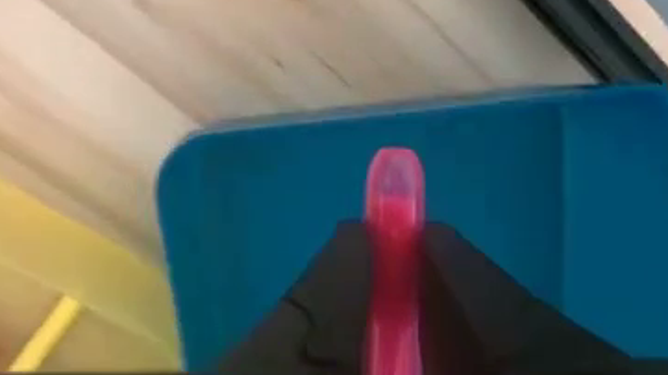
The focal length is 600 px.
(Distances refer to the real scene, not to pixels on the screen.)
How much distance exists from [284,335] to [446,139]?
0.219 meters

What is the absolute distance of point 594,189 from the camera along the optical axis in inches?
10.39

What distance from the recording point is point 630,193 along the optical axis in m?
0.243

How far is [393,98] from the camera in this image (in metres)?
0.262

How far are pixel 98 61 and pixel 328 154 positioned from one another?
10.2 cm

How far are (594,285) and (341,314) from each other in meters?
0.238

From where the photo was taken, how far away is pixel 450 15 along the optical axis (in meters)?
0.257

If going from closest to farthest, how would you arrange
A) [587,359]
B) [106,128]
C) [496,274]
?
[587,359]
[496,274]
[106,128]

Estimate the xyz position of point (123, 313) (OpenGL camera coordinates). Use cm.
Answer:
(-9.2, -5.4, -26.3)

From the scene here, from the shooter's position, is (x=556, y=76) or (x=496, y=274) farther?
(x=556, y=76)

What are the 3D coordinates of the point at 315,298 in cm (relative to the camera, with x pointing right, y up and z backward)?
(-0.2, -1.4, -7.5)

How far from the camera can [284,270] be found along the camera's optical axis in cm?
27.2

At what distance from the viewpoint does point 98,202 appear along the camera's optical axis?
0.248 metres

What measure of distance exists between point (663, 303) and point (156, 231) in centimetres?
20.7

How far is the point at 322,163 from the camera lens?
263 mm

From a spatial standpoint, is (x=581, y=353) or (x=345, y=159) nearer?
(x=581, y=353)

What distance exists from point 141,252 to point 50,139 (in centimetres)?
6.0

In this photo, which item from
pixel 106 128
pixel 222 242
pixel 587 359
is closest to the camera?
pixel 587 359

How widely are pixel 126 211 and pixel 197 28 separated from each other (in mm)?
82

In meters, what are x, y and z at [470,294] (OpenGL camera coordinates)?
(0.017, -0.013, -0.076)

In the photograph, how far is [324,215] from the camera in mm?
270

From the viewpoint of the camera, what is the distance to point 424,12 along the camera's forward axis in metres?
0.255

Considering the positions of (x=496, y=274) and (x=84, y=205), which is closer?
(x=496, y=274)
